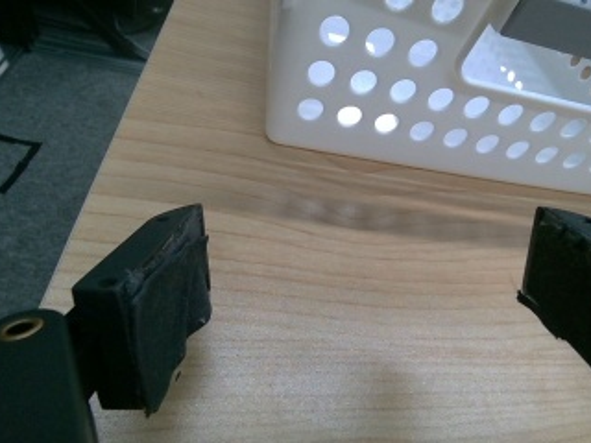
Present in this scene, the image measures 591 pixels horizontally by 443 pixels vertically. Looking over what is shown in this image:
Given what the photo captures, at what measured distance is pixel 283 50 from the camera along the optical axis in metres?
0.14

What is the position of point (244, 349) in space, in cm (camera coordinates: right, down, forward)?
(-1.4, 3.6, 11.3)

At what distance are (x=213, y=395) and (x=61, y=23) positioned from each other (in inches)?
62.49

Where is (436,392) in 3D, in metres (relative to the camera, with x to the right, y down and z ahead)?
(0.042, 0.050, 0.115)

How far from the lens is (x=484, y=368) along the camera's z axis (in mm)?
122

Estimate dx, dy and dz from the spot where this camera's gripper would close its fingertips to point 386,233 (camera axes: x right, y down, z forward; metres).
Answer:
(0.016, -0.003, 0.037)

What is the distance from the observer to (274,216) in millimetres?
143

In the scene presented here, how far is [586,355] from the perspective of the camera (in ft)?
0.25

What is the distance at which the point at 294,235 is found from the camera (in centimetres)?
14.1

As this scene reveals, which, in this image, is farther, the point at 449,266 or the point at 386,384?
the point at 449,266

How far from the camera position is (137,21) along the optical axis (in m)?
1.33

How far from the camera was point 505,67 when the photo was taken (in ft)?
0.84

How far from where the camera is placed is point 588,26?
11.3cm

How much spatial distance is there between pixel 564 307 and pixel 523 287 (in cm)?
1.4

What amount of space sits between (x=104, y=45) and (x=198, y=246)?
1549 mm

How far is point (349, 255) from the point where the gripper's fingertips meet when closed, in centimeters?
2.8

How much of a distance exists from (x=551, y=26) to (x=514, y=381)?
11.0 centimetres

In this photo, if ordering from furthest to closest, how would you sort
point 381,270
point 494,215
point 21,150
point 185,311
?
point 21,150, point 494,215, point 381,270, point 185,311

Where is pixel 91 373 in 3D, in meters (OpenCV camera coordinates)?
(-0.033, 0.025, 0.068)

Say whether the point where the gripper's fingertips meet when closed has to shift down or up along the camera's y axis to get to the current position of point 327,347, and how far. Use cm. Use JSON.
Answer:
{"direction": "down", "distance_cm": 3.0}

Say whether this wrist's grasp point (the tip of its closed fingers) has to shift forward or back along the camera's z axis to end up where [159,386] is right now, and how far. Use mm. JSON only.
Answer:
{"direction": "back", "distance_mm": 39}

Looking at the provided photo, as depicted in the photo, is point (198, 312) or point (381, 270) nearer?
point (198, 312)

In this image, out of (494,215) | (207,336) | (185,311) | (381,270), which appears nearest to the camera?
(185,311)

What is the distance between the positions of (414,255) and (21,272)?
94.6 centimetres

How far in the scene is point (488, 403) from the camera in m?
0.12

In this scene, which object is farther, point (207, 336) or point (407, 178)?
point (407, 178)

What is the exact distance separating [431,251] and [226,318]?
0.259 feet
